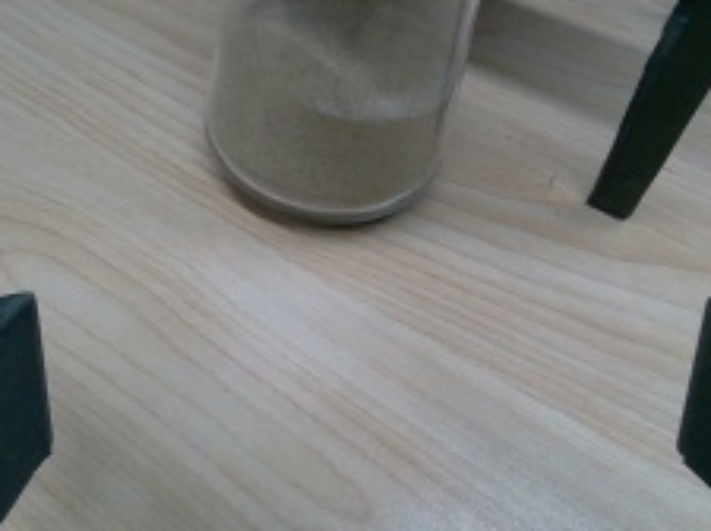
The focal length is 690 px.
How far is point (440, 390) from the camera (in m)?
0.13
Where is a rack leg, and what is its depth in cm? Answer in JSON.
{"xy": [690, 55], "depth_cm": 14.4}
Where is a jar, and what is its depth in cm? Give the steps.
Position in the image: (352, 55)
Edge pixels: (222, 21), (464, 69)
Apparent size = sqrt((464 - 222)^2 + (69 - 21)^2) = 247 px
Actual size: about 5.0 cm
Distance = focal length * actual size / apparent size = 690 * 5.0 / 247 = 14.0 cm
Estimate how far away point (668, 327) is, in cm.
14.9
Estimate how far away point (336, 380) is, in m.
0.13
